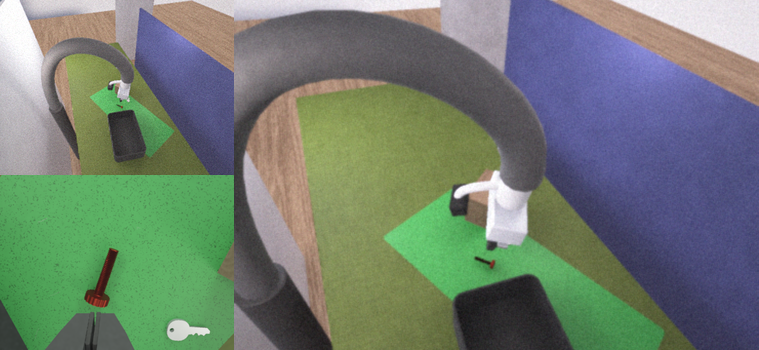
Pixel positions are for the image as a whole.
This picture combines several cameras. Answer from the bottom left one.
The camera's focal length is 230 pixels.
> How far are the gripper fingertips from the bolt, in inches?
2 inches
